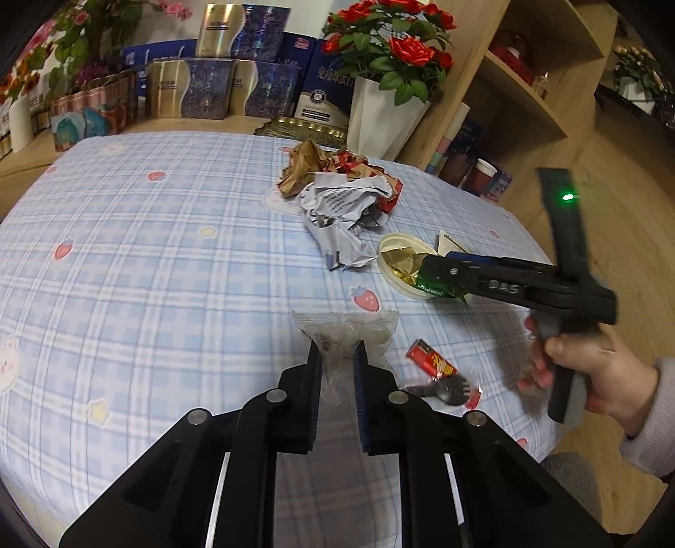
From the lens, pixel 124,291 is about 16.2 centimeters away.
Straight-line distance, the bench seen at 148,253 to pixel 234,130: 43.6 centimeters.
The actual distance between pixel 386,229 and pixel 124,291 is close to 30.4 centimeters.
Seen from the camera, pixel 395,419 lies at a depth of 6.8 centimeters.
The depth of the bench seen at 148,253 is 19.2 centimeters.
From the lens, pixel 408,200 is about 41.7 centimeters away.
From the lens, pixel 220,410 is about 13.9 centimeters away.
